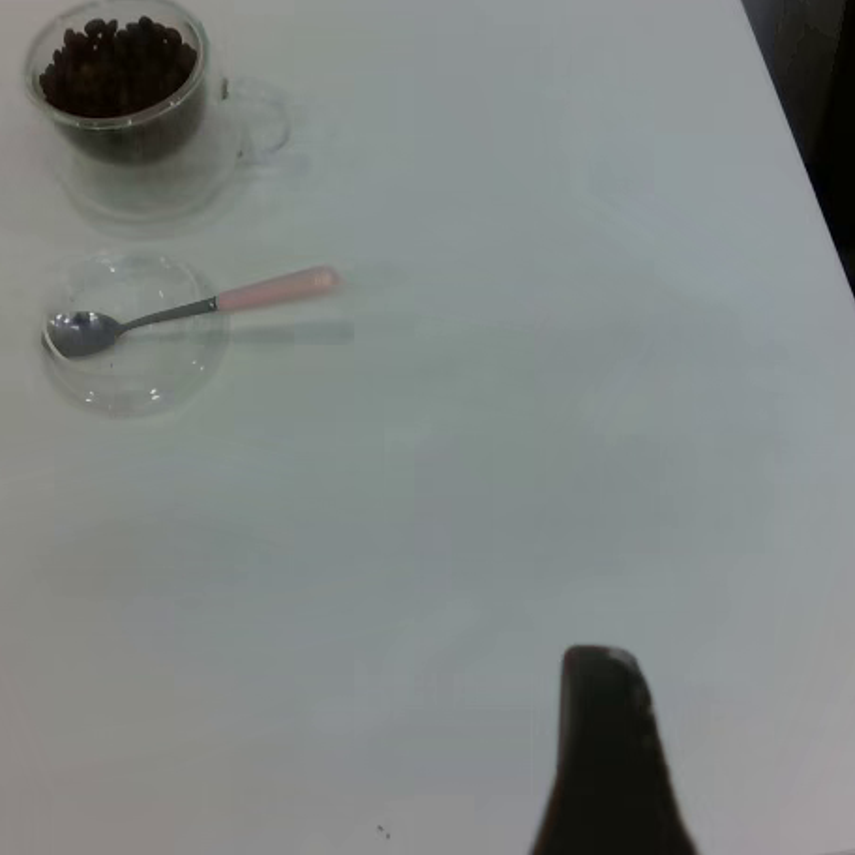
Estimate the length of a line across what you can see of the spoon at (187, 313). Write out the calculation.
Physical size ≈ 13.9 cm
Edges: (48, 339), (332, 287)
Size in the image = sqrt((332 - 48)^2 + (339 - 287)^2) = 289 px
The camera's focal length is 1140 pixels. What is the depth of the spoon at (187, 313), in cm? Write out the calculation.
Distance from the camera = focal length * physical size / size in the image = 1140 * 13.9 / 289 = 54.8 cm
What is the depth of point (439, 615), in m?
0.479
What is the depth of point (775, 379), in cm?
52.7
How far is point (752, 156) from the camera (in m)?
0.591
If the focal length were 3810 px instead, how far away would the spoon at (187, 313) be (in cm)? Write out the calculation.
Distance from the camera = focal length * physical size / size in the image = 3810 * 13.9 / 289 = 183.2 cm
